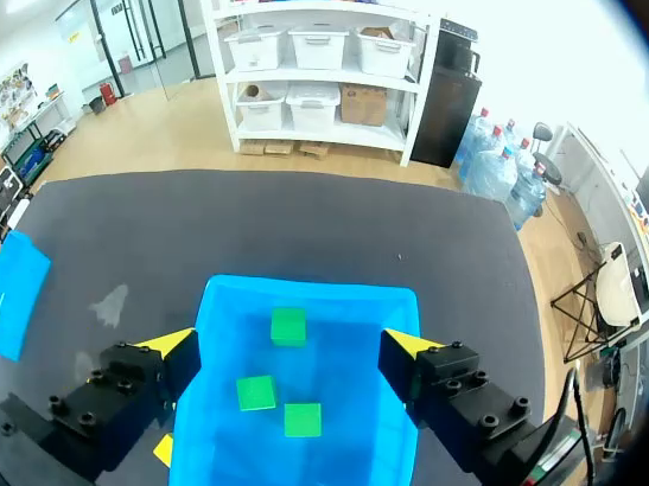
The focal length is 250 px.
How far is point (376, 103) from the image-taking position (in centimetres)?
130.7

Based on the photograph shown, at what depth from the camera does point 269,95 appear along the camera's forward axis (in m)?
1.208

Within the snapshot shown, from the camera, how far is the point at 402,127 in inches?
56.99

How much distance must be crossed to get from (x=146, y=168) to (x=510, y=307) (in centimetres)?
205.4

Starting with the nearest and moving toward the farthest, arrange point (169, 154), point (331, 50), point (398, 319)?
1. point (398, 319)
2. point (331, 50)
3. point (169, 154)

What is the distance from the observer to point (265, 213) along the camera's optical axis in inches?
12.55

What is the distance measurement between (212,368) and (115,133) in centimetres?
302.4

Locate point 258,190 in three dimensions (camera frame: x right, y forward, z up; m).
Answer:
(-0.093, 0.342, 0.075)

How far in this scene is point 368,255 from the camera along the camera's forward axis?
0.289m

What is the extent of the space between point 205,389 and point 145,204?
313 mm

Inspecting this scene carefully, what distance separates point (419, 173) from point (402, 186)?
1.236m

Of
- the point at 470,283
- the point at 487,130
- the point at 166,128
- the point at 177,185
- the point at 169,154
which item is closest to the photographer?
the point at 470,283

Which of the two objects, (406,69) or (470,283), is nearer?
(470,283)

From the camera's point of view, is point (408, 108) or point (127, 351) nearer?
point (127, 351)

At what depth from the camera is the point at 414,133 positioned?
4.265 feet

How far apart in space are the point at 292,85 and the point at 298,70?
0.243 meters

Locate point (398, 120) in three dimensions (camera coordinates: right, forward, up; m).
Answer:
(0.510, 1.496, 0.821)

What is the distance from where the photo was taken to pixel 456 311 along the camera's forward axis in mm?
251

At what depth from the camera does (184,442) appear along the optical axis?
0.116m

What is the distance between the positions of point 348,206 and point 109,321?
0.353 metres

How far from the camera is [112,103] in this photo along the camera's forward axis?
2.410m

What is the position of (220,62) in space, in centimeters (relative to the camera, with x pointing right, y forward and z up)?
(-53.6, 101.2, 99.3)

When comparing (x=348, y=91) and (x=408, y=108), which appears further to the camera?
(x=408, y=108)
